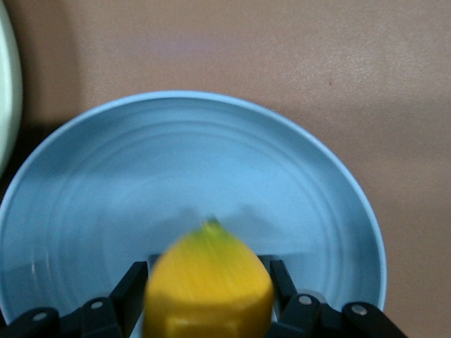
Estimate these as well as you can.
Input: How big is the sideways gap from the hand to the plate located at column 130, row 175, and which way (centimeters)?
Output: left by 4.0 centimeters
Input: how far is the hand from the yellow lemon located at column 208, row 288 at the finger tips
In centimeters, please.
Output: 5.8 centimeters
